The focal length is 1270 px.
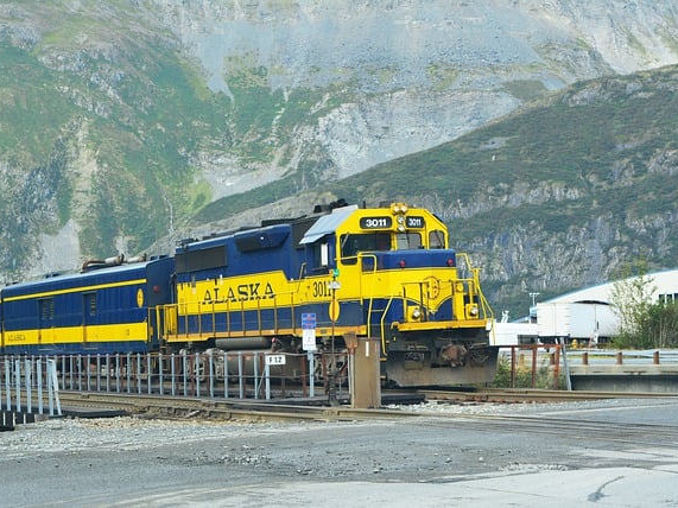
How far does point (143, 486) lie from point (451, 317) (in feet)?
57.0

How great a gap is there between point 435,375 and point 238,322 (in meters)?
6.99

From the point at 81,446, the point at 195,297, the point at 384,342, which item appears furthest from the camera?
the point at 195,297

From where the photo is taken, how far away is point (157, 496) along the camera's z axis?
1366 cm

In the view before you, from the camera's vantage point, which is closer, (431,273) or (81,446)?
(81,446)

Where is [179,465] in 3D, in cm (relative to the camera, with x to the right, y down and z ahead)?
(-210, 279, 1672)

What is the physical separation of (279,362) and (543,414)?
7.72 metres

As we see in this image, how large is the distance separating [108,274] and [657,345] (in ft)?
126

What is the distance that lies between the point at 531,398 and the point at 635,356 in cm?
1814

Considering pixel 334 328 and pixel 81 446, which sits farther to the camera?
pixel 334 328

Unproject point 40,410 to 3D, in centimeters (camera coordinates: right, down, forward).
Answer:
(-679, 356, 2892)

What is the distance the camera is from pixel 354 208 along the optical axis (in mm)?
31817

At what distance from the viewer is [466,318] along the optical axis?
31510 mm

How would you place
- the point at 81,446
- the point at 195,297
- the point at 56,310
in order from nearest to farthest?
1. the point at 81,446
2. the point at 195,297
3. the point at 56,310

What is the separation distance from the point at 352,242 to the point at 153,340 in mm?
11164

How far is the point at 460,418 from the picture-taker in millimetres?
22784

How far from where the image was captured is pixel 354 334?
28722 millimetres

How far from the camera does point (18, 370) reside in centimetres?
3138

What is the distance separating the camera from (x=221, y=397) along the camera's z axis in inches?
1284

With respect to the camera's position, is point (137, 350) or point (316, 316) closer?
point (316, 316)

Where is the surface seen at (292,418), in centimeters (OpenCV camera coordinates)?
(-89, 316, 2442)

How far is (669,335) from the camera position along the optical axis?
2961 inches

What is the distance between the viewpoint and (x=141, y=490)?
47.2 feet
